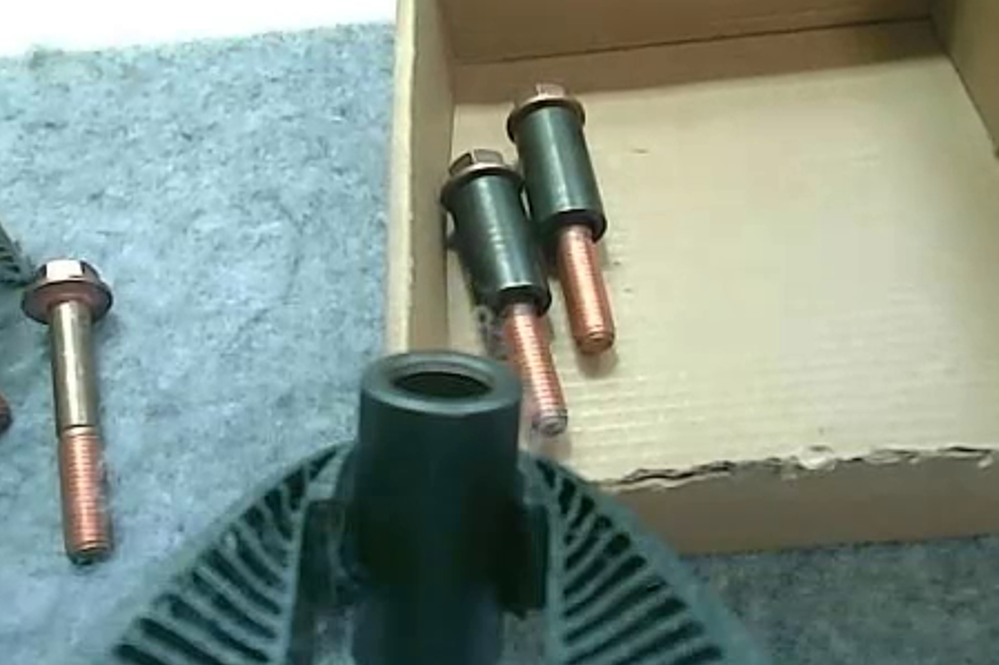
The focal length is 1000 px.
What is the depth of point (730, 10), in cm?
28.2
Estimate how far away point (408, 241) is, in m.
0.197
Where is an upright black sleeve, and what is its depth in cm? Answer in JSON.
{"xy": [434, 528], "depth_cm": 11.6}
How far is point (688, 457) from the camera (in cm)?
22.0
